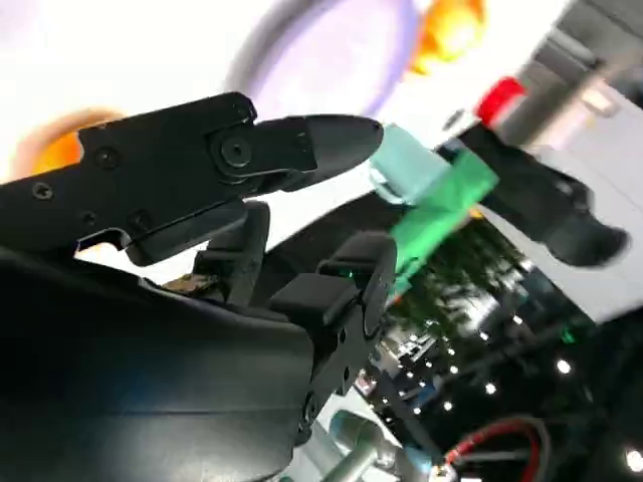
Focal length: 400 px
distance from camera to the point at [484, 274]?
425 centimeters.
Please report the distance between the lens and the plate near [300, 59].
30 centimeters.
Find the distance between the point at [395, 340] and the plate near [300, 59].
462 centimeters.
